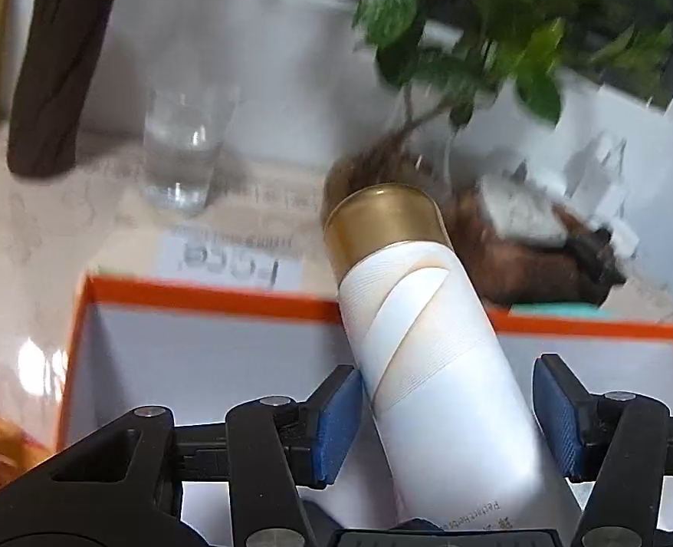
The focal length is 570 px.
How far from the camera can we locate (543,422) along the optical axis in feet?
0.424

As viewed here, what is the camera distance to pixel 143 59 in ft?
1.342

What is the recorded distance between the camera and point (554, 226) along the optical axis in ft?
1.404

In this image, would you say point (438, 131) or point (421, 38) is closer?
point (421, 38)

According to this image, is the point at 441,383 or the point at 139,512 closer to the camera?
the point at 139,512

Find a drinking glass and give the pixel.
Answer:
[183, 149]

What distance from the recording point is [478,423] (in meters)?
0.127

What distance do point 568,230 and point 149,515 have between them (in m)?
0.429

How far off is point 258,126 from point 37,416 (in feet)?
0.976

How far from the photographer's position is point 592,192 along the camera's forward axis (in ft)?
1.661

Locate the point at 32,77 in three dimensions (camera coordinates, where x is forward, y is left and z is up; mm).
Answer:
(319, 203, 119)

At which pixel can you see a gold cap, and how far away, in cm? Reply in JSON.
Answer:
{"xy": [385, 221], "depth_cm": 16.5}

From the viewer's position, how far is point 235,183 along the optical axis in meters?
0.446

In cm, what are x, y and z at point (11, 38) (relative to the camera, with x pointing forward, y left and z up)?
(37.0, 26.4, 17.3)

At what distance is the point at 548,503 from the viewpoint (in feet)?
0.372

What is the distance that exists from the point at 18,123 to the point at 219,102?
5.75 inches

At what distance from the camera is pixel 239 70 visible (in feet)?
1.400

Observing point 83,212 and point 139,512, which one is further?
point 83,212

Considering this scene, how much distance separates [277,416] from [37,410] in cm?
19.8
